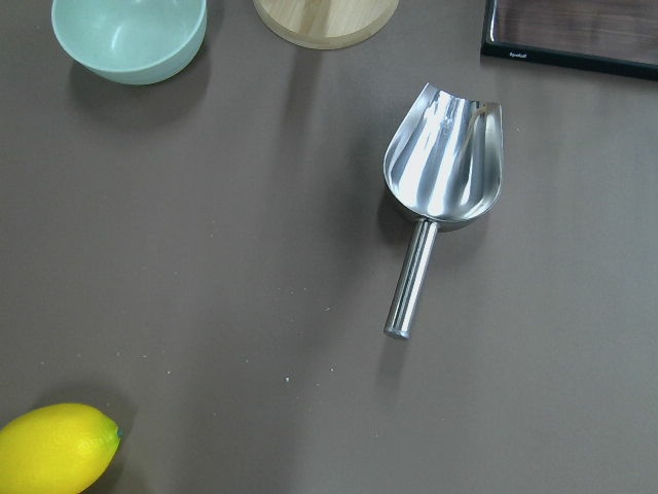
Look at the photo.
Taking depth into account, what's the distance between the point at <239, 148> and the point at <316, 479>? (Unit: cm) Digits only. 28.9
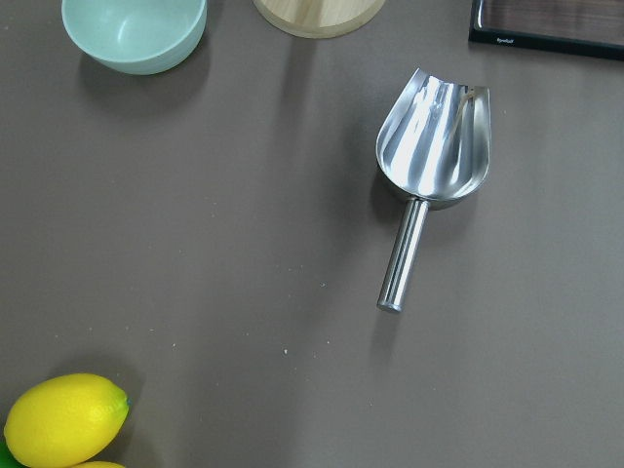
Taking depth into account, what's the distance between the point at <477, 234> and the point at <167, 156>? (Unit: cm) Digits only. 30.0
